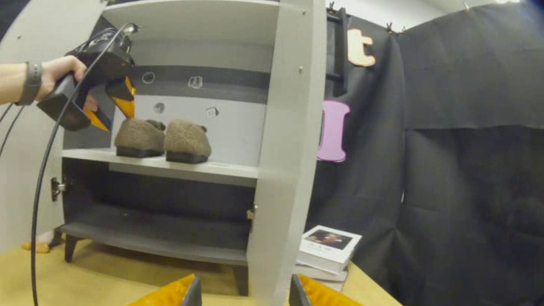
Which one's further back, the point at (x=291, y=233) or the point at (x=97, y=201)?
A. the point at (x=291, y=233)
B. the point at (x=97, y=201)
B
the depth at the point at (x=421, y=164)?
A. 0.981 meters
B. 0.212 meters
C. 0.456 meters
A
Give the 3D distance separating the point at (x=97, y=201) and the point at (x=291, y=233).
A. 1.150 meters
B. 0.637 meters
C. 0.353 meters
B
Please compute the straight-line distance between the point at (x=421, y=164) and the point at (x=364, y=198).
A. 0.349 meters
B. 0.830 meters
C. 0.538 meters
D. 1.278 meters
A
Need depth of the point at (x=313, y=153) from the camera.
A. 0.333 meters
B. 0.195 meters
B
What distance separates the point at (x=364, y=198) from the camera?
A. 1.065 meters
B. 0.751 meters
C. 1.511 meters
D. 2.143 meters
A
